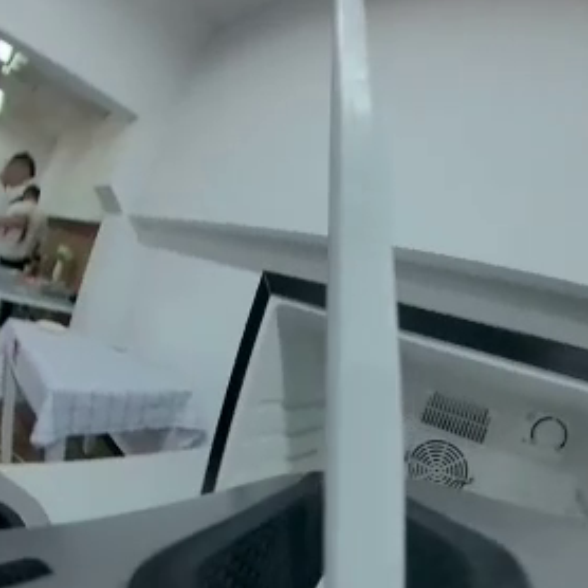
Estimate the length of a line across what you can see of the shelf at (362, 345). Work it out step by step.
Actual size ≈ 1.7 cm
Opposite edges: (326, 345), (398, 345)
Apparent size = 398 - 326 = 72 px
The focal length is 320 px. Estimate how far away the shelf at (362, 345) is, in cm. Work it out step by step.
Distance = focal length * actual size / apparent size = 320 * 1.7 / 72 = 7.6 cm
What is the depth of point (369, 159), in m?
0.09
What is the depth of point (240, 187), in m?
1.49
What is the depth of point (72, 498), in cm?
47.3
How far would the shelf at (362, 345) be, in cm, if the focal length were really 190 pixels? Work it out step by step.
Distance = focal length * actual size / apparent size = 190 * 1.7 / 72 = 4.5 cm
